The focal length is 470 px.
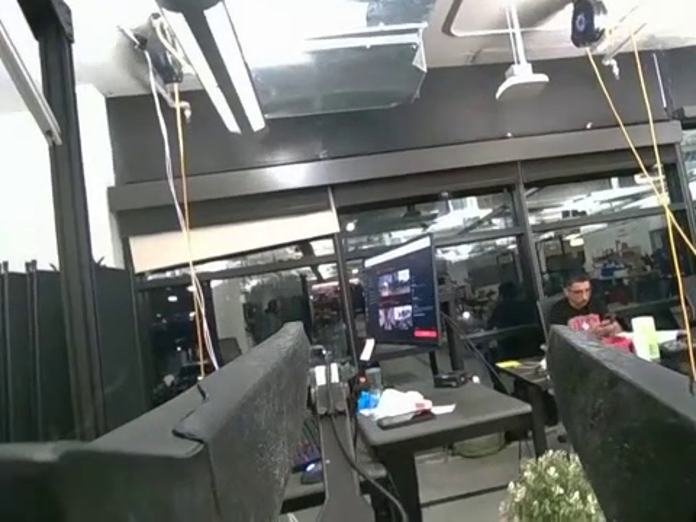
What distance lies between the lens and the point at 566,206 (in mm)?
3784

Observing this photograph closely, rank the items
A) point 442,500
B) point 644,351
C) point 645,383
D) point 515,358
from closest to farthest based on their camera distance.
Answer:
point 645,383, point 644,351, point 442,500, point 515,358

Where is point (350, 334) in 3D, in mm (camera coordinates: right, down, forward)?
(28, 581, 3751)

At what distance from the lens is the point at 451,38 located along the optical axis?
3.359 m

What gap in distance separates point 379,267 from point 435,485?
82.52 inches

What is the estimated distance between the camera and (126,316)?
327.7 centimetres

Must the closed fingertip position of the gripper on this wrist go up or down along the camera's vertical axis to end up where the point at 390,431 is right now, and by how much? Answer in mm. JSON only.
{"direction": "down", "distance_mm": 437}

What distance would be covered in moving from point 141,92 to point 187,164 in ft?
2.161

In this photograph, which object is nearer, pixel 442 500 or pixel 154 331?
pixel 442 500

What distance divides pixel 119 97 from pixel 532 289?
3.565 m

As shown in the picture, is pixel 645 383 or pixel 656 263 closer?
pixel 645 383

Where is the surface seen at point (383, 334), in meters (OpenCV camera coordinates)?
(0.126, 0.252, 1.615)

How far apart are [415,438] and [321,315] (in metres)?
2.707

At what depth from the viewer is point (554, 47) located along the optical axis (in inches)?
139.35

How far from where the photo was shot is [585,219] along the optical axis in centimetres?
377.3

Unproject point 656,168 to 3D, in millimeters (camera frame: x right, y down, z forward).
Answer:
(2570, -769, 3674)

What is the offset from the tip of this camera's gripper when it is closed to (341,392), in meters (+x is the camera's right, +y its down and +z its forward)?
(-0.028, 0.158, 0.529)

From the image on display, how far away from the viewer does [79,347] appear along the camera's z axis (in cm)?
73.6

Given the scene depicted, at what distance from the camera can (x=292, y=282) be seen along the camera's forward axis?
3.929 metres

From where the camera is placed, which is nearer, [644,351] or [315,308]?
[644,351]

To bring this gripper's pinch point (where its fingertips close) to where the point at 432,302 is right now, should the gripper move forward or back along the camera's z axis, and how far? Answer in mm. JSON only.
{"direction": "forward", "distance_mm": 1182}

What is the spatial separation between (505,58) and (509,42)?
19.9 cm

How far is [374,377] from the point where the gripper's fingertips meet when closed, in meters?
1.413

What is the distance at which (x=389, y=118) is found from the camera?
3712 mm

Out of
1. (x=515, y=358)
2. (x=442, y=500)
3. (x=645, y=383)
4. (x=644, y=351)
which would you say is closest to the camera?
(x=645, y=383)

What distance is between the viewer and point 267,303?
3929mm

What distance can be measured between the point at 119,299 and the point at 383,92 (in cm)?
224.2
